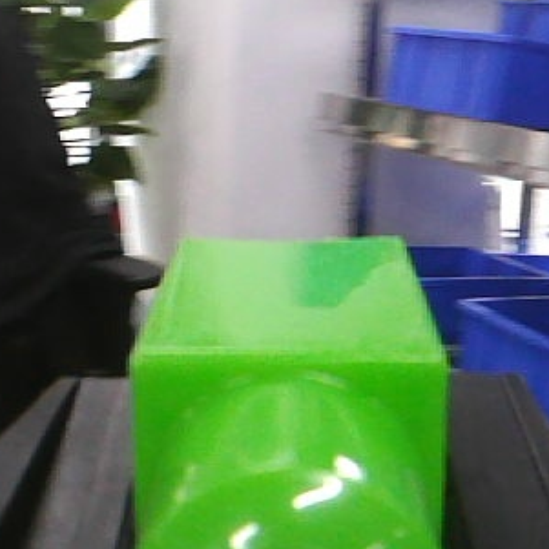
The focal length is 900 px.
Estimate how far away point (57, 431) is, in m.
0.103
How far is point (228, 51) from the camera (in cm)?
242.5
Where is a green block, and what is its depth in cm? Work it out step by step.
Location: (290, 365)
Endpoints: (135, 446), (444, 446)
Apparent size = 444 − 135 = 309 px
Physical size ≈ 2.9 cm
Distance = focal length × physical size ÷ apparent size = 900 × 2.9 ÷ 309 = 8.4 cm
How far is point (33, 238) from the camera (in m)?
1.548
